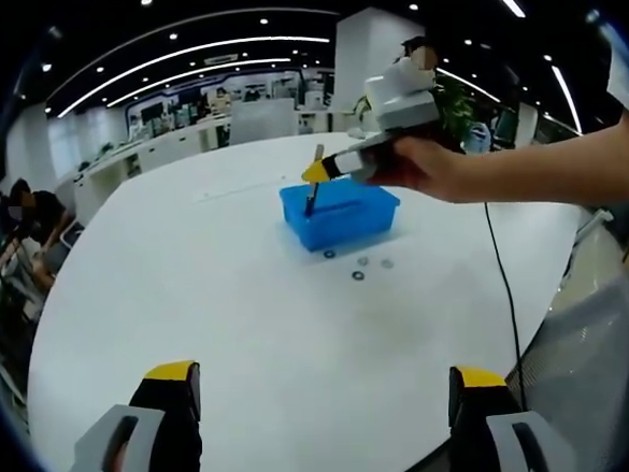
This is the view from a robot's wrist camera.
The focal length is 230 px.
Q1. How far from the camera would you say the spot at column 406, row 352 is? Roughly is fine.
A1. 20 centimeters

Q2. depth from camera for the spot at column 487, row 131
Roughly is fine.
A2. 53 centimeters

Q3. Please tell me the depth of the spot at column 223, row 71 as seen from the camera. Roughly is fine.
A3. 370 centimeters

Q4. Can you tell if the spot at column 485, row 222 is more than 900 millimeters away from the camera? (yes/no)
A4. no

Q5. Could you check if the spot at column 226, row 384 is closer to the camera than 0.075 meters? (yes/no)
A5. no

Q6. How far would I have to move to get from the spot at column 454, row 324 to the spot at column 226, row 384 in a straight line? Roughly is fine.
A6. 26 centimeters

